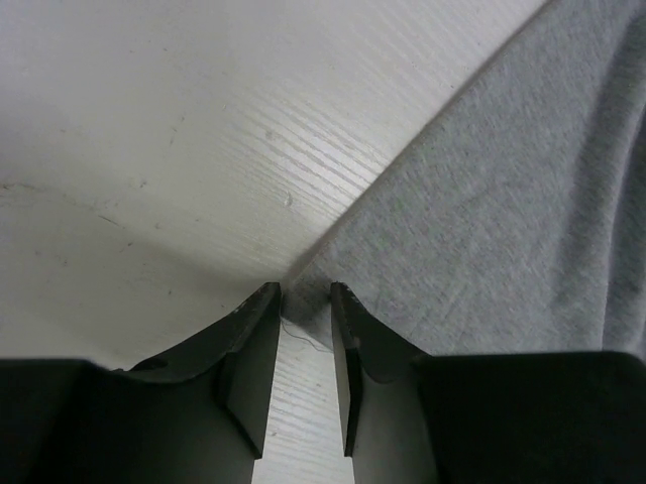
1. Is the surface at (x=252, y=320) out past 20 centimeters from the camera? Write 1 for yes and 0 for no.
0
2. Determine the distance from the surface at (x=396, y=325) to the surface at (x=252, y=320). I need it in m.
0.092 meters
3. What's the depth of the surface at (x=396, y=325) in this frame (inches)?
7.0 inches
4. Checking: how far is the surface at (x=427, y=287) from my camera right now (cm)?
17.9 centimeters
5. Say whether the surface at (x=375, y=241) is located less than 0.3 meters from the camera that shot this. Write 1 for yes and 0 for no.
1
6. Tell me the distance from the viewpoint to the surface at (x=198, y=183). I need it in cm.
13.6 centimeters
